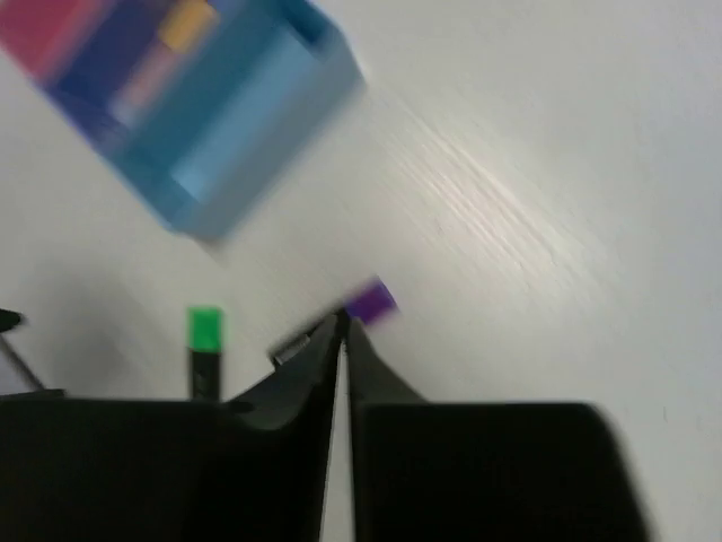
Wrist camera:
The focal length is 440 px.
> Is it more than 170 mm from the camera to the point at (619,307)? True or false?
True
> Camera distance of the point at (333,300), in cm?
33.5 cm
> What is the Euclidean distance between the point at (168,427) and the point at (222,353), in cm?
34.1 cm
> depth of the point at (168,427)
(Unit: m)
0.032 m
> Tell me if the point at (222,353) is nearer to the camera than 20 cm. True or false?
False
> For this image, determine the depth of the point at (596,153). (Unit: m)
0.295 m
